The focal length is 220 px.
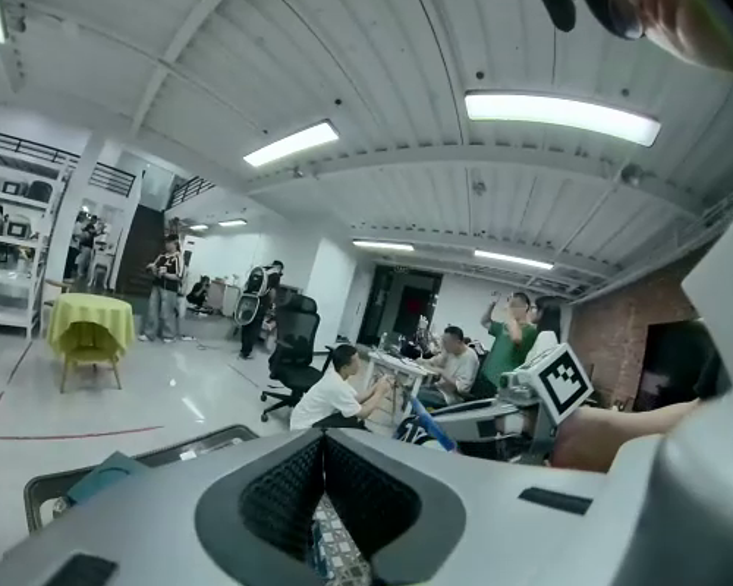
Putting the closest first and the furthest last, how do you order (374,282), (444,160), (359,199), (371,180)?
(444,160) < (371,180) < (359,199) < (374,282)

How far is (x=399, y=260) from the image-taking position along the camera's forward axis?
5.07 meters

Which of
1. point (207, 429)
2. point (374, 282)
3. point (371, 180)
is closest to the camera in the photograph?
point (207, 429)

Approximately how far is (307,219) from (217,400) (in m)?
3.63

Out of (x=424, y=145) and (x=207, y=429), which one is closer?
(x=207, y=429)

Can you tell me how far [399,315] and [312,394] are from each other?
3823mm

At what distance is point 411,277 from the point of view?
5.10m

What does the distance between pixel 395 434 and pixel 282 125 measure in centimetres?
322.7

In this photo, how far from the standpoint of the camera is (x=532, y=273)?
3831 mm

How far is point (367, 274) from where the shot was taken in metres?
5.14

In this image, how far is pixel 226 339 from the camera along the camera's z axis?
11.102 ft

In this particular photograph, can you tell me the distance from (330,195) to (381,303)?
2608 mm

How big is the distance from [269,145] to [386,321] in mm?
4044

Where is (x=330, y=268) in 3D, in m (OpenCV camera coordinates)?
(-0.711, -0.495, 4.425)

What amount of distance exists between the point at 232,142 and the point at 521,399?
3467mm

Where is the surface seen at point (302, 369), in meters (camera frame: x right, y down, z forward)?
(-0.591, 0.725, 1.941)

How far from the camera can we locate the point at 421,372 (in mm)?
1949

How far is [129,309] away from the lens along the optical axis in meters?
1.11

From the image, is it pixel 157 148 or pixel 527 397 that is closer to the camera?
pixel 527 397

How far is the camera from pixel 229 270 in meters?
4.77

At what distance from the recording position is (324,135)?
1.64 m

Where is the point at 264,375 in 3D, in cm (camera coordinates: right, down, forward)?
(-126.2, 103.3, 245.4)

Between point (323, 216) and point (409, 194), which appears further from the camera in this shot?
point (323, 216)
